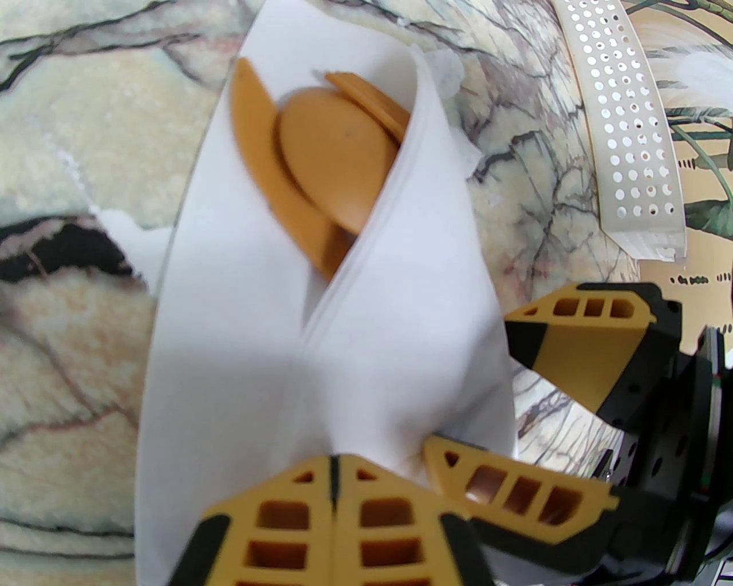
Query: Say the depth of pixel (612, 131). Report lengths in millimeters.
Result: 232
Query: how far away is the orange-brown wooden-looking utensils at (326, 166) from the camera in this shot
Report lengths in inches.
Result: 3.3
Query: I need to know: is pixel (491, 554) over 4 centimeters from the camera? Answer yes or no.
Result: Yes
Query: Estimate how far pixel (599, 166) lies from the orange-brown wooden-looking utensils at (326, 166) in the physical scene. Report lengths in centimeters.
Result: 28.7
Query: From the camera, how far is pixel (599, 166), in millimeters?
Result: 248
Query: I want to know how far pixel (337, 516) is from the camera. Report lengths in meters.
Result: 0.062
